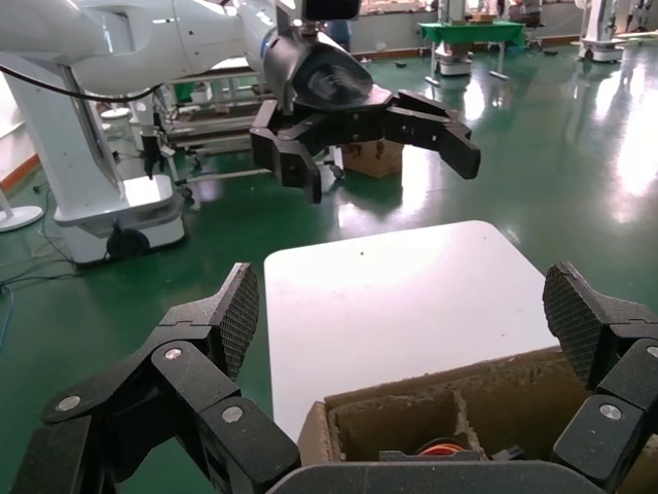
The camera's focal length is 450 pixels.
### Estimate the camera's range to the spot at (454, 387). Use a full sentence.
From where the picture was taken, the spot at (454, 387) is about 38 cm away.

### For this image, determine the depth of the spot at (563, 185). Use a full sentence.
From the lens, the spot at (563, 185) is about 259 cm away.

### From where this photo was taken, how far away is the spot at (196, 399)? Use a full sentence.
The image puts the spot at (196, 399) at a depth of 9 cm.

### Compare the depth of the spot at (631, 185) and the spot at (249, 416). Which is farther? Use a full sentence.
Comparing the spot at (249, 416) and the spot at (631, 185), the more distant object is the spot at (631, 185).

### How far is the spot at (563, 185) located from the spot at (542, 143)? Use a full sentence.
The spot at (563, 185) and the spot at (542, 143) sit about 74 cm from each other.

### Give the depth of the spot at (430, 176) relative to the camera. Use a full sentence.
As far as I can tell, the spot at (430, 176) is 287 cm from the camera.

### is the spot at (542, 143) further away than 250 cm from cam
yes

